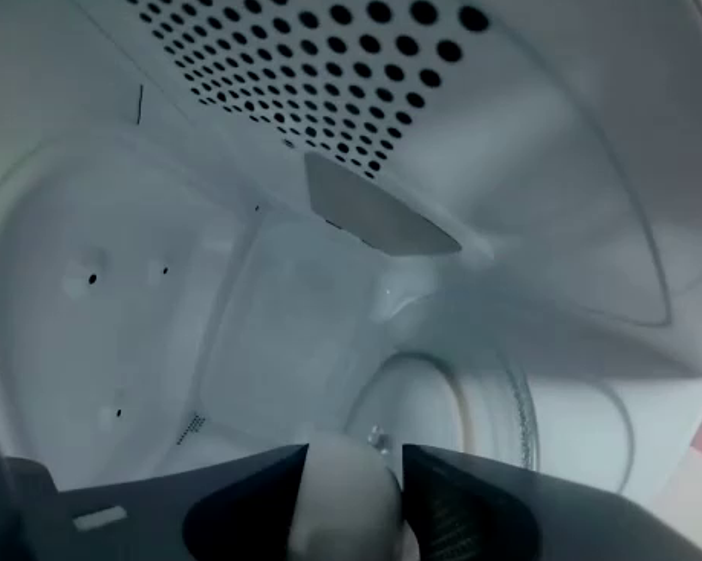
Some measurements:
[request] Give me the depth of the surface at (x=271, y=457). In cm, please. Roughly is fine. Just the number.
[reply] 6
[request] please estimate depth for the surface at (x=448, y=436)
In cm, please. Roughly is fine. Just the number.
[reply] 12
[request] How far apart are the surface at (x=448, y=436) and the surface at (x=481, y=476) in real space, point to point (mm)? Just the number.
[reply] 84
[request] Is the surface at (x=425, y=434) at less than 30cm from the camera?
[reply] Yep
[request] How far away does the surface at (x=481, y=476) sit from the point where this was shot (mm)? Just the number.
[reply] 46
